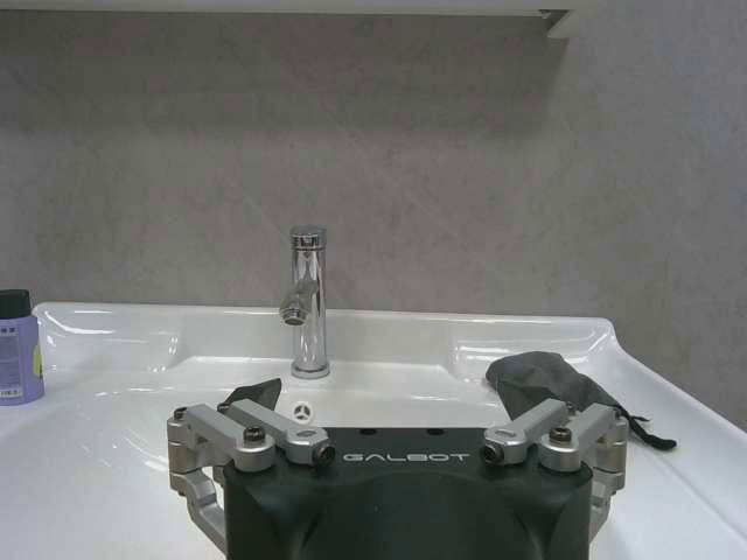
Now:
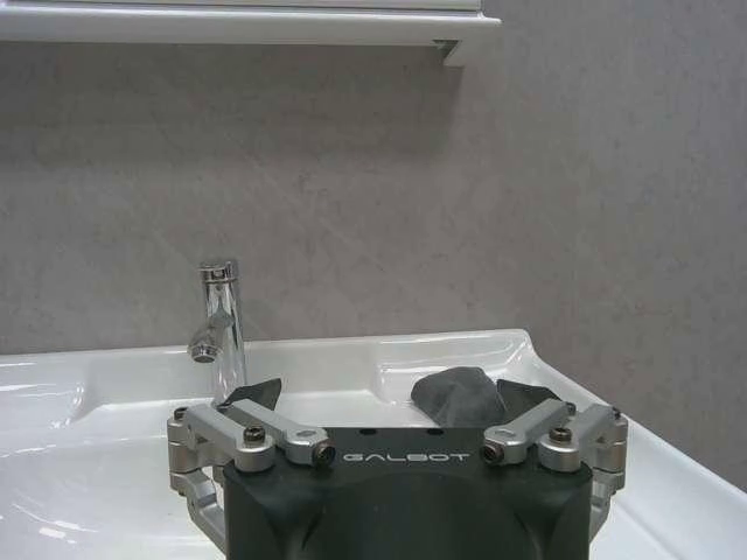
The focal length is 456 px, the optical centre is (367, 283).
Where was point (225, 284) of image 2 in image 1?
[313, 251]
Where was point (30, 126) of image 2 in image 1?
[143, 92]
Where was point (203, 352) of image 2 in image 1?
[294, 315]
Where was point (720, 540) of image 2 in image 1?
out of view
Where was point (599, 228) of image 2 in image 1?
[703, 217]
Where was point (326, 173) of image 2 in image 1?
[415, 147]
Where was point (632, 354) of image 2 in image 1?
[725, 355]
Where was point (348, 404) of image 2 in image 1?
[421, 377]
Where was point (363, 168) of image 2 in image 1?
[453, 143]
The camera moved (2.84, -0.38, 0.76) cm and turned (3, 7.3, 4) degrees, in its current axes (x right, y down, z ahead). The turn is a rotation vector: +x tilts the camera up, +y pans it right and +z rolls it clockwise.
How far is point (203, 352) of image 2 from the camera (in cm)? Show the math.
Match in image 1: (294, 315)
Lens distortion: small
With the camera's turn undone = (294, 315) rotated by (-3, -7.3, -4) degrees = (236, 348)
Parallax in x = 236 − 203 = 33 px
Pixels from centre = 236 − 367 = -131 px
Depth = (focal length × move right − pixels from centre × move ahead) ÷ parallax = (456 × 2.84 − (-131) × 0.76) ÷ 33 = (1295.04 − (-99.56)) ÷ 33 = 1394.6 ÷ 33 = 42.3 cm
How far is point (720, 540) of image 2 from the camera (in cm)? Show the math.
Match in image 1: out of view, so can't triangulate
Depth ≈ 27.2 cm
